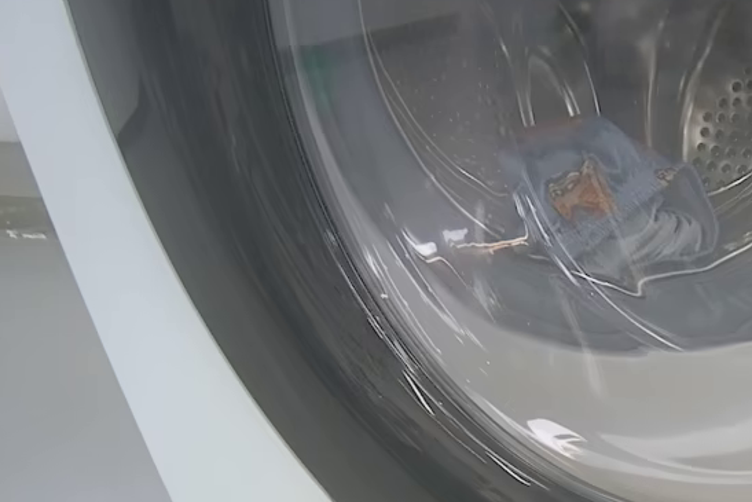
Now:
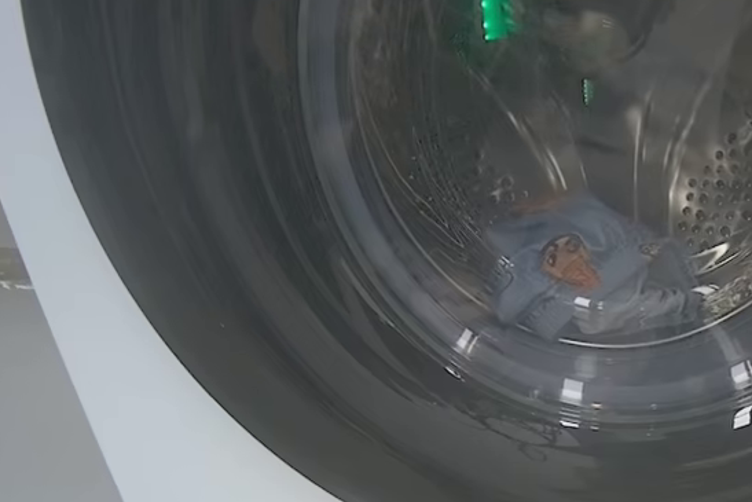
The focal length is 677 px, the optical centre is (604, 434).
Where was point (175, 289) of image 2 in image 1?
[185, 209]
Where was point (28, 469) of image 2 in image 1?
[43, 415]
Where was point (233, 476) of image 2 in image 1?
[247, 407]
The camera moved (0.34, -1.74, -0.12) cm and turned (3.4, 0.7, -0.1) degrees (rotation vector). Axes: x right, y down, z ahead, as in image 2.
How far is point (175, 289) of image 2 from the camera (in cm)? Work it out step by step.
In image 1: (185, 209)
Lens distortion: too large to triangulate
Estimated depth: about 29.5 cm
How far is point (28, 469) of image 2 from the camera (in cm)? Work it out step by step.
In image 1: (43, 415)
Lens distortion: too large to triangulate
Estimated depth: about 69.8 cm
